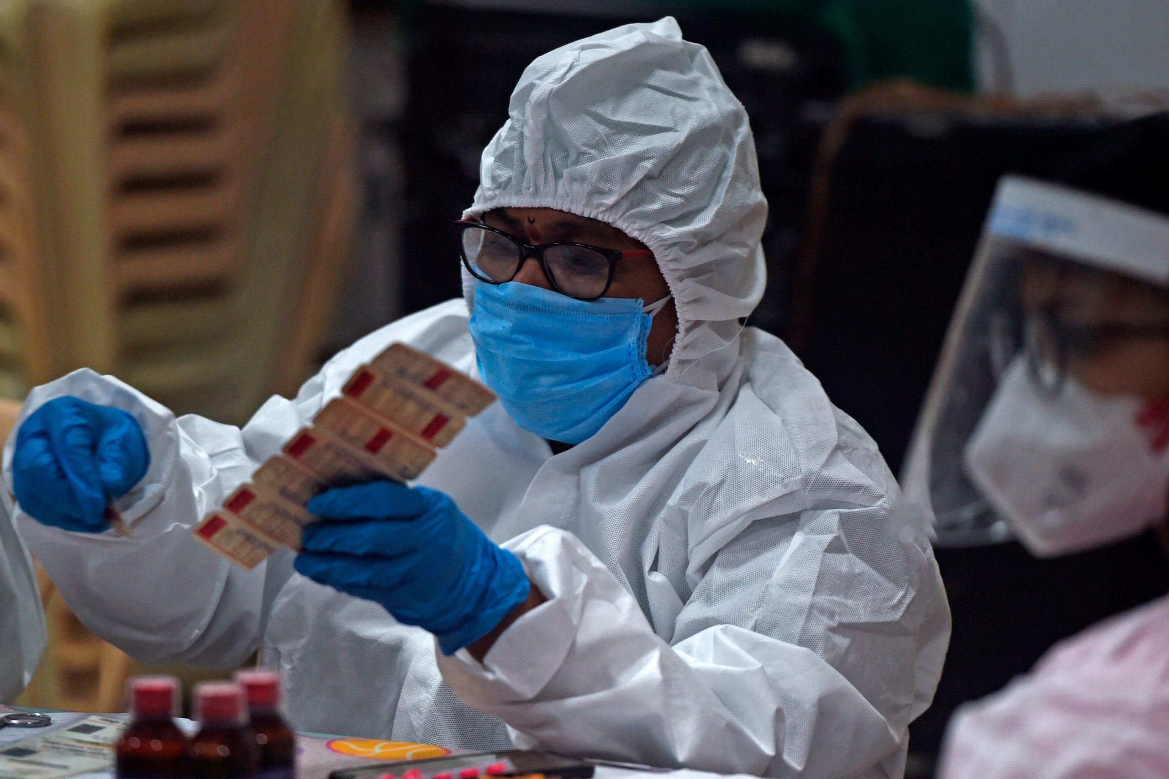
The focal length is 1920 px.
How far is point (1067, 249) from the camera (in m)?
1.121
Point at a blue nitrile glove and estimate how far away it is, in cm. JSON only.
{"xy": [413, 559], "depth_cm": 121.7}
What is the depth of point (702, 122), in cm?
153.0
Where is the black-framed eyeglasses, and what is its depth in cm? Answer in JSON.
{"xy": [553, 261], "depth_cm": 152.4}
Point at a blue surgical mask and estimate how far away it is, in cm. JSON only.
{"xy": [560, 355], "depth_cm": 152.1}
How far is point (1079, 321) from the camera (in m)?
1.123
